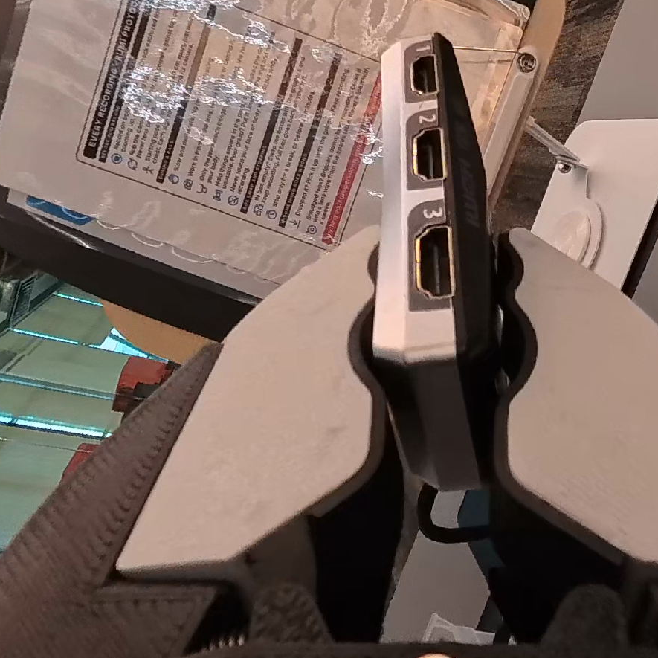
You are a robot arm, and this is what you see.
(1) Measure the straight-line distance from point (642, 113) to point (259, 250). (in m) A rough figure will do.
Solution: 0.32
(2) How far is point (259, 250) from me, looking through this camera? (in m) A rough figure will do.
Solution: 0.42
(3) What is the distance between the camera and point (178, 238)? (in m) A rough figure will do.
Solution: 0.42
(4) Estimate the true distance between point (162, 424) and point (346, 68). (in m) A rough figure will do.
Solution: 0.34
